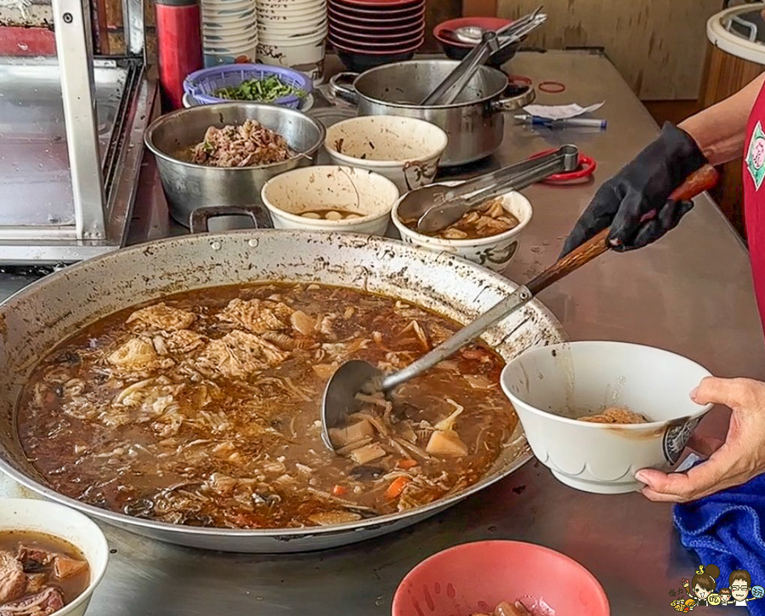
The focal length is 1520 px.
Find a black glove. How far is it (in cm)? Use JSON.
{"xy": [641, 194], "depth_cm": 157.5}
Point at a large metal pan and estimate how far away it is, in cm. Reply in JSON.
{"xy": [454, 119], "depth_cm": 198.9}
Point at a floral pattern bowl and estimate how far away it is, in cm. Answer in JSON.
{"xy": [476, 247], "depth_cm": 168.4}
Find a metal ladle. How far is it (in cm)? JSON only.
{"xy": [382, 383], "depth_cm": 154.7}
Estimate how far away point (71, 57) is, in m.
1.629
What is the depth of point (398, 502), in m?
1.410
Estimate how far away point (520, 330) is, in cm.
159.7
